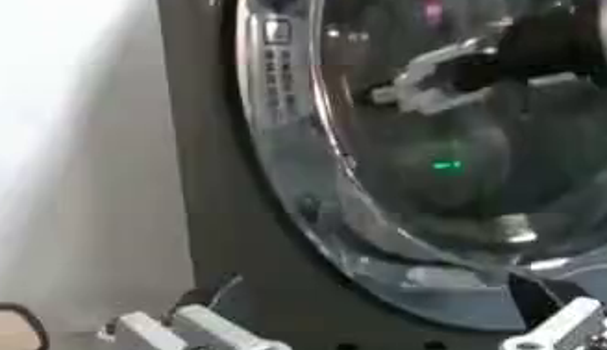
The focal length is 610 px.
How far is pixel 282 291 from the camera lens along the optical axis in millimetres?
600

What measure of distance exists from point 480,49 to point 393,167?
0.724 ft

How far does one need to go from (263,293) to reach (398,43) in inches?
10.84

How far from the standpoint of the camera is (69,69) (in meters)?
1.237

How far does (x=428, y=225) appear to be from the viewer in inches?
23.38

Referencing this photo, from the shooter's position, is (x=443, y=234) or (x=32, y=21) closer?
(x=443, y=234)

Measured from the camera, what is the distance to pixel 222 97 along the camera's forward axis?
1.913 feet

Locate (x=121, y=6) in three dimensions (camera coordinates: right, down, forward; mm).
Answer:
(-359, -336, 1232)

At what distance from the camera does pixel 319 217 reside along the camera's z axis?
560 mm

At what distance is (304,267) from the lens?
593 millimetres

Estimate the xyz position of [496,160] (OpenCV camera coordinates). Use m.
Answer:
(0.198, -0.015, 0.611)

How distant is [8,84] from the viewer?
4.038ft

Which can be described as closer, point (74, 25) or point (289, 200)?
point (289, 200)

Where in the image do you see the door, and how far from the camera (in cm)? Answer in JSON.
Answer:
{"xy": [472, 215], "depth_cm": 61.3}

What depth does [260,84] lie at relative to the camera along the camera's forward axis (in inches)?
21.33

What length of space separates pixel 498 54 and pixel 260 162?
24.6 cm

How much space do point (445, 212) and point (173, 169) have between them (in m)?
0.788
